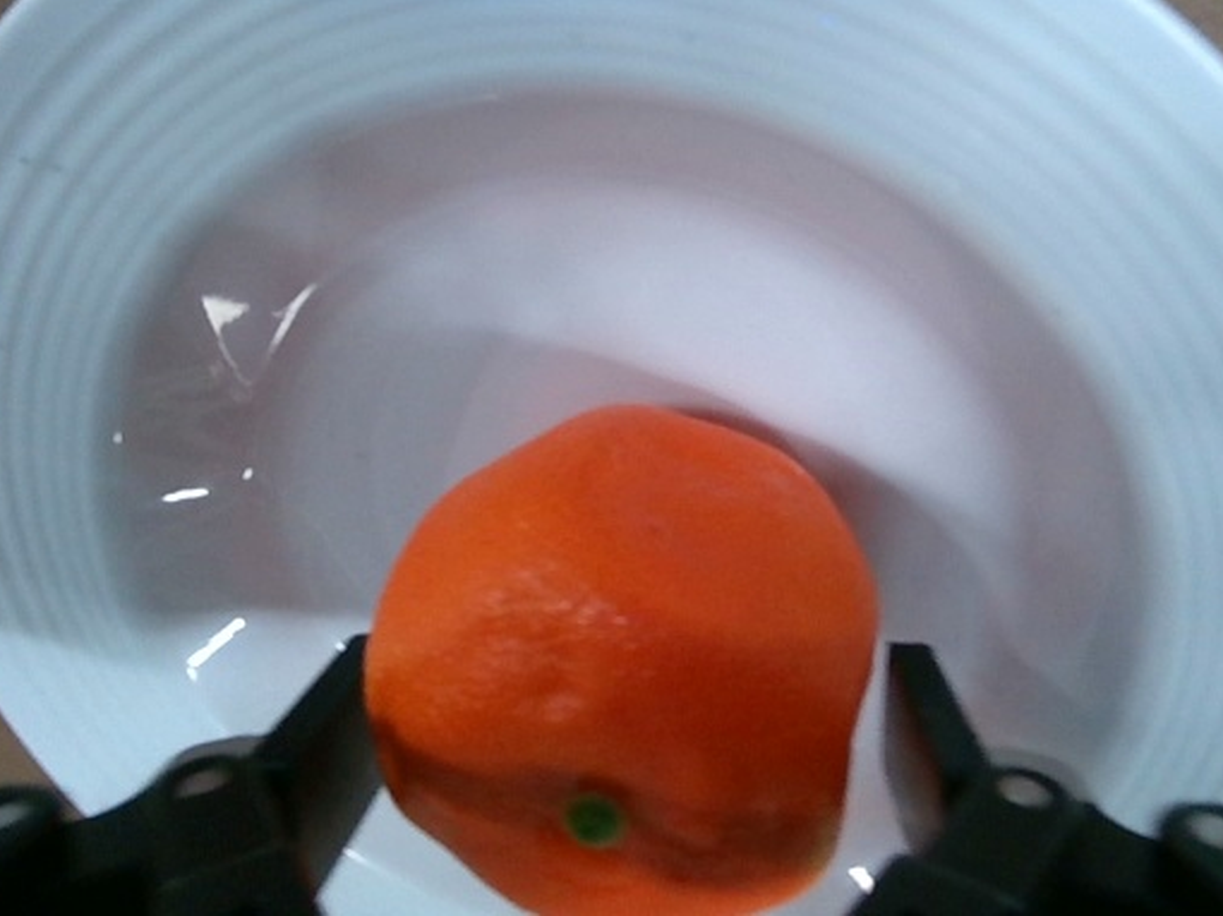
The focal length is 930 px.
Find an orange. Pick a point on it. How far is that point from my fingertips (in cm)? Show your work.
Where the fingertips would meet: at (642, 702), depth: about 16.4 cm
Orange: at (622, 639), depth: about 10.8 cm
Forward = object depth - fingertip depth = 10.8 - 16.4 = -5.6 cm
Right of the fingertips: about 0.1 cm
Down from the fingertips: about -2.9 cm
Total distance = sqrt(forward^2 + right^2 + down^2) = sqrt((-5.6)^2 + 0.1^2 + (-2.9)^2) = 6.3 cm
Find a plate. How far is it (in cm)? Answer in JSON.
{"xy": [461, 118], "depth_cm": 13.6}
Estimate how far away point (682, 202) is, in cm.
13.3
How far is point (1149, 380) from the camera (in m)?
0.128
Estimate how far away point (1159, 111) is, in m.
0.110
